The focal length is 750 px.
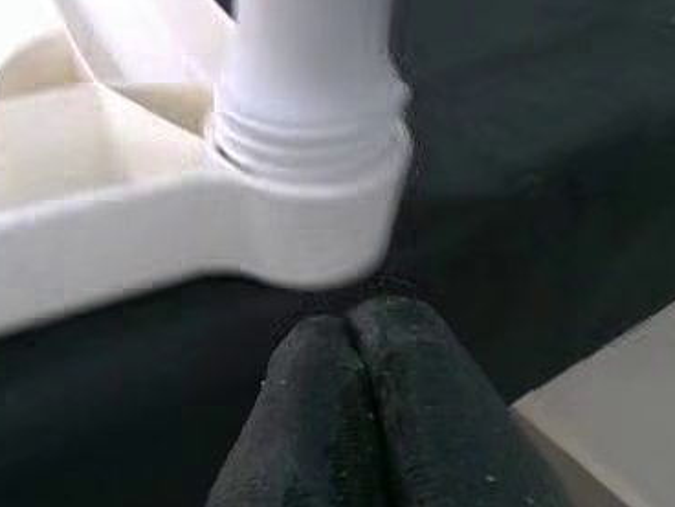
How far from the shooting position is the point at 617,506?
91.9cm

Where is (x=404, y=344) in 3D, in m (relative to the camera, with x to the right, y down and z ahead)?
(0.007, 0.010, 0.080)

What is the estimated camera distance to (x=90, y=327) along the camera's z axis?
18.8 cm

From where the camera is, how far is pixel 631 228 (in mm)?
277

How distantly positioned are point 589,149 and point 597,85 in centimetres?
4.1

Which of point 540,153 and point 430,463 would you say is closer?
point 430,463

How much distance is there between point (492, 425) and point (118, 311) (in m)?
0.142

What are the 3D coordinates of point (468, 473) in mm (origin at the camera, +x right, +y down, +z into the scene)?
(11, 19, 63)

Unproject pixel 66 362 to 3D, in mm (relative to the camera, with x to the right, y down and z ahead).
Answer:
(-67, 27, 182)

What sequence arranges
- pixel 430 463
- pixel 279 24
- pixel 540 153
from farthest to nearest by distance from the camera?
1. pixel 540 153
2. pixel 279 24
3. pixel 430 463

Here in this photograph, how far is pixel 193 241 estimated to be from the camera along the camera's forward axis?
192 millimetres

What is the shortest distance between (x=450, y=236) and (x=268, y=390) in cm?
15.2

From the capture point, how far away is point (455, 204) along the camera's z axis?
0.225 metres

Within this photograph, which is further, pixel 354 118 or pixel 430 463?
pixel 354 118

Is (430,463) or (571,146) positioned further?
(571,146)

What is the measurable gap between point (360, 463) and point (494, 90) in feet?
0.754

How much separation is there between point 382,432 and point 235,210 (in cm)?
12.6

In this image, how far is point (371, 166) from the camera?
18.6 cm

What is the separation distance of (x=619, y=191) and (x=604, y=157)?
0.051 ft

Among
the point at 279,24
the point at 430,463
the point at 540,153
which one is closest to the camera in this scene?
the point at 430,463

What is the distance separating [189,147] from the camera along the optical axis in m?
0.191

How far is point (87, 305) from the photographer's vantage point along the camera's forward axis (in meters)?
0.191

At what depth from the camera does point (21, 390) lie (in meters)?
0.177
